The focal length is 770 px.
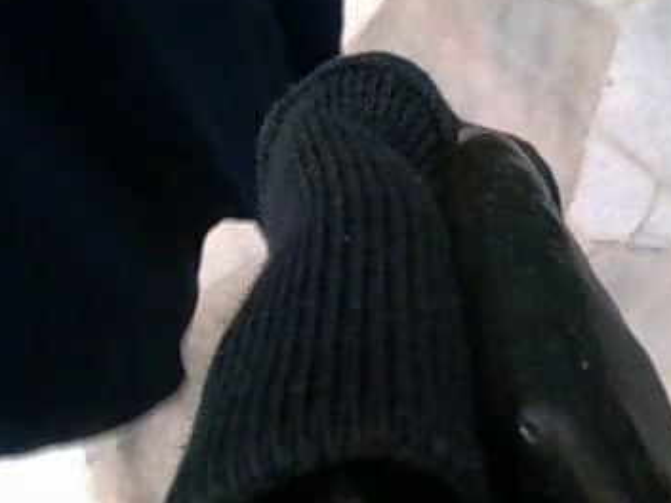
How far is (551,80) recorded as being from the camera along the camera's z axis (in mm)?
827

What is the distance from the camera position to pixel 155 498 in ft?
2.355

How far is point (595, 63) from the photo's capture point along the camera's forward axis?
828 millimetres

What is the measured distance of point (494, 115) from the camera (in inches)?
32.25

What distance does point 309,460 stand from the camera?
8.4 cm

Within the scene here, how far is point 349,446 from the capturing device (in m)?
0.085

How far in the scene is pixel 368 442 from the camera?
85 millimetres

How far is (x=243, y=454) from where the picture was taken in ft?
0.287

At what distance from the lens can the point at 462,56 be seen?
0.844m
